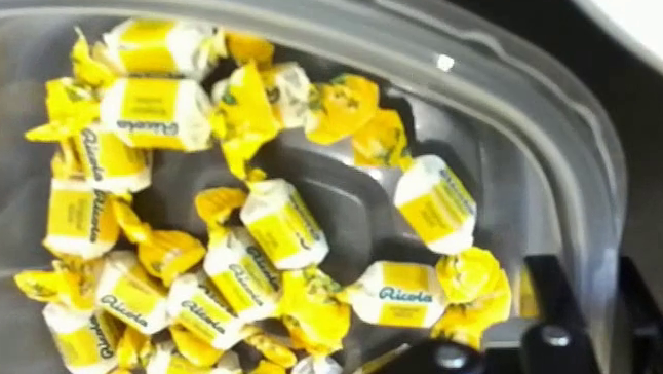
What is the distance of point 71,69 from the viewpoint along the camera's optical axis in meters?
0.212

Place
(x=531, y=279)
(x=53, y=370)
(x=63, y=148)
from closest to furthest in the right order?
(x=531, y=279)
(x=63, y=148)
(x=53, y=370)

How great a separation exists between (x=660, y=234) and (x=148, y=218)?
14.4 centimetres

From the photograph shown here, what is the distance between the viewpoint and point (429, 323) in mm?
204

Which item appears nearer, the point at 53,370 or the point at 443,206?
the point at 443,206

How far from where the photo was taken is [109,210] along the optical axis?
21.4 centimetres

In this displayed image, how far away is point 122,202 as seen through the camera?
0.215m

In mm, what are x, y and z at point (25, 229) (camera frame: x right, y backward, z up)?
(-86, -231, -13)

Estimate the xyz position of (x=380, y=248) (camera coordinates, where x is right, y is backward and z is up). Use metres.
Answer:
(0.014, -0.212, -0.017)

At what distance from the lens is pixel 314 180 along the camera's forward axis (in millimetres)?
209

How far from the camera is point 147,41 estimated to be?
19.2 cm

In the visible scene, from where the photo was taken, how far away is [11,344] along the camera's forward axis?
9.23 inches

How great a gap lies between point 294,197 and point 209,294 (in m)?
0.036

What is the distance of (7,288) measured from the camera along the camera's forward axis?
0.762 ft

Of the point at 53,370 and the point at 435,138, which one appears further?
the point at 53,370

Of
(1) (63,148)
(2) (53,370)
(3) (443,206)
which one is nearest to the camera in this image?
(3) (443,206)

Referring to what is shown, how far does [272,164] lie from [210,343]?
5.3 centimetres

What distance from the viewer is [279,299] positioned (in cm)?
21.1

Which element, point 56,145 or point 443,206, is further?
point 56,145

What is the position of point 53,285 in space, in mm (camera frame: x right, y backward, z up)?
(-75, -219, -27)

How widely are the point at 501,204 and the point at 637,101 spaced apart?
44mm

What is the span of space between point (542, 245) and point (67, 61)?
0.433 ft

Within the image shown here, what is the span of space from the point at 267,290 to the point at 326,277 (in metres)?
0.017
